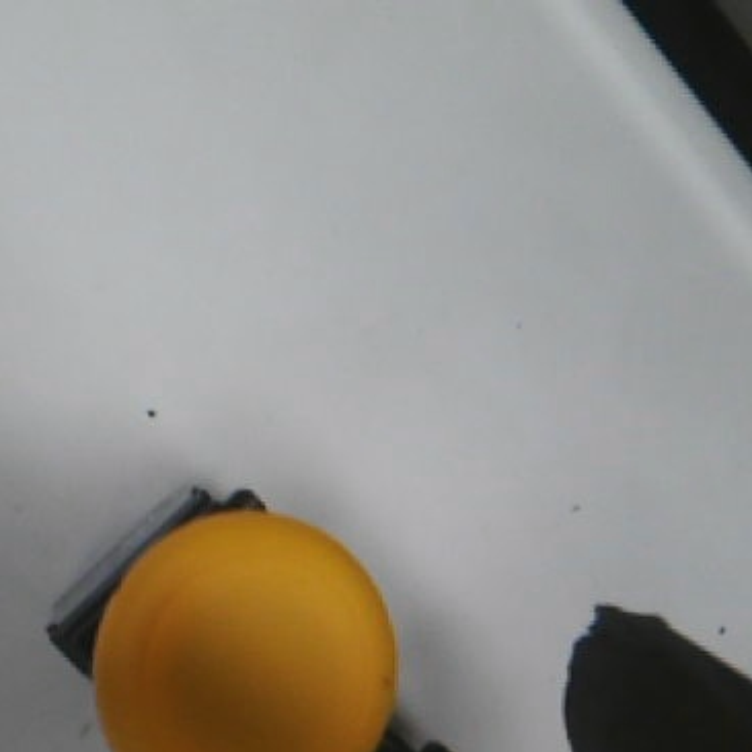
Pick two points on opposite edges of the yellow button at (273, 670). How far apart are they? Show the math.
Physical span ≈ 3.8 cm
Endpoints: (95, 670), (395, 670)
Apparent span = 395 - 95 = 300 px
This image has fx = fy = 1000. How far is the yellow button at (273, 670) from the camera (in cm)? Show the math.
Distance = focal length × physical span / apparent span = 1000 × 3.8 / 300 = 12.7 cm
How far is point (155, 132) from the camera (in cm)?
20.1
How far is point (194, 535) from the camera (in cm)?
12.8
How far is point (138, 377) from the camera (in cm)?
19.8
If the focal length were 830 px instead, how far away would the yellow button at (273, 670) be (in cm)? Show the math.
Distance = focal length × physical span / apparent span = 830 × 3.8 / 300 = 10.5 cm
